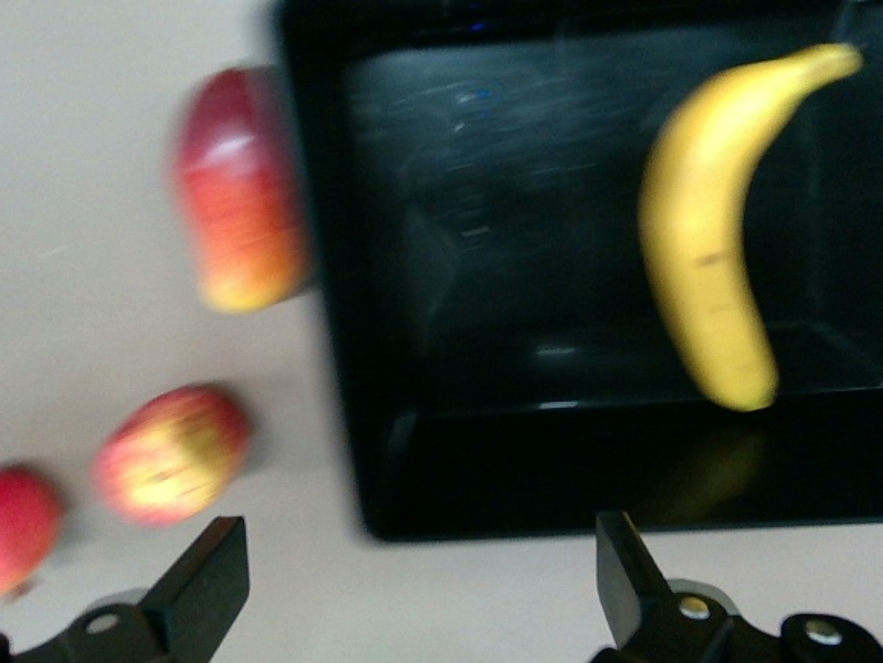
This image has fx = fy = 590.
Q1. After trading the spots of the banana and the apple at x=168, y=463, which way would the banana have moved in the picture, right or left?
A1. left

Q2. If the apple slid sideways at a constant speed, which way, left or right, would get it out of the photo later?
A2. right

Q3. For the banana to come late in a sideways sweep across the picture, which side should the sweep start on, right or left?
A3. left

